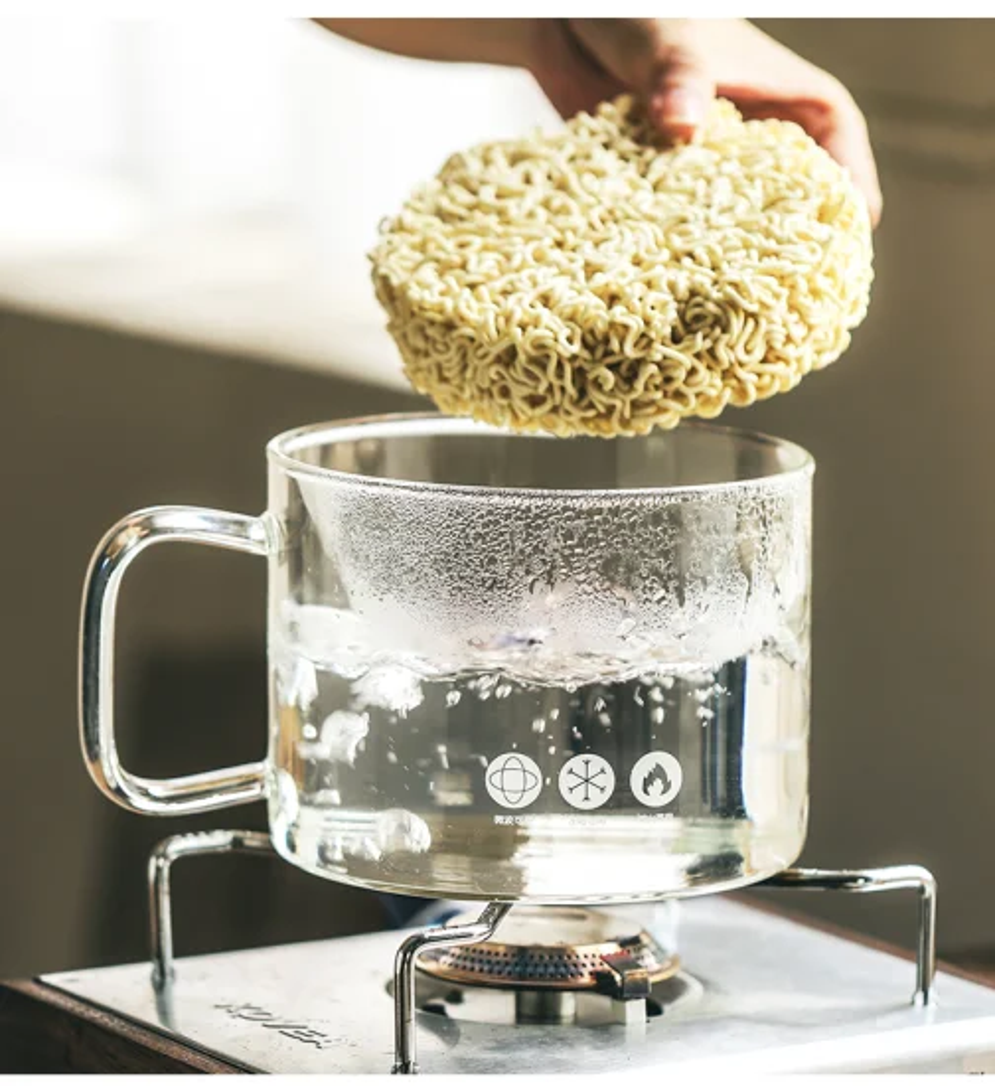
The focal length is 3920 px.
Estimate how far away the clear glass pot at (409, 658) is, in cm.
90.0
